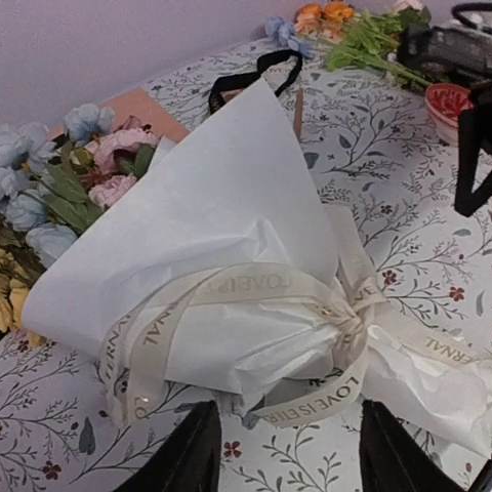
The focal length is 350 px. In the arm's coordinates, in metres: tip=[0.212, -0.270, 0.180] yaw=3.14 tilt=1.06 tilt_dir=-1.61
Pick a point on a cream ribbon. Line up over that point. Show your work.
Cream ribbon: at (323, 401)
Going straight down, the gripper lands at: (275, 441)
Gap right in the image ≈ 0.030 m
Gap up in the image ≈ 0.026 m
Image right, in the arm's axes = (cos(yaw), sin(yaw)) = (cos(3.14), sin(3.14)) = (-1.000, 0.002)
Image up, in the arm's axes = (-sin(yaw), cos(yaw)) = (-0.002, -1.000)
Move = gap right · image right + gap up · image up = 0.030 · (-1.000, 0.002) + 0.026 · (-0.002, -1.000) = (-0.030, -0.026) m
Target = tip + move = (0.212, -0.270) + (-0.030, -0.026) = (0.182, -0.296) m
Length of the move = √((-0.030)² + (-0.026)²) = 0.040 m
Lined up before the move (within 0.02 m)? 0.040 ≥ 0.02, so no
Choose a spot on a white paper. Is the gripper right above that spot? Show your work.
White paper: at (221, 196)
Going straight down, the gripper lands at: (275, 441)
Gap right in the image ≈ -0.047 m
Gap up in the image ≈ 0.171 m
Image right, in the arm's axes = (cos(yaw), sin(yaw)) = (cos(3.14), sin(3.14)) = (-1.000, 0.002)
Image up, in the arm's axes = (-sin(yaw), cos(yaw)) = (-0.002, -1.000)
Move = gap right · image right + gap up · image up = -0.047 · (-1.000, 0.002) + 0.171 · (-0.002, -1.000) = (0.047, -0.171) m
Target = tip + move = (0.212, -0.270) + (0.047, -0.171) = (0.259, -0.441) m
Length of the move = √(0.047² + (-0.171)²) = 0.177 m
Lined up (within 0.02 m)? 0.177 ≥ 0.02, so no
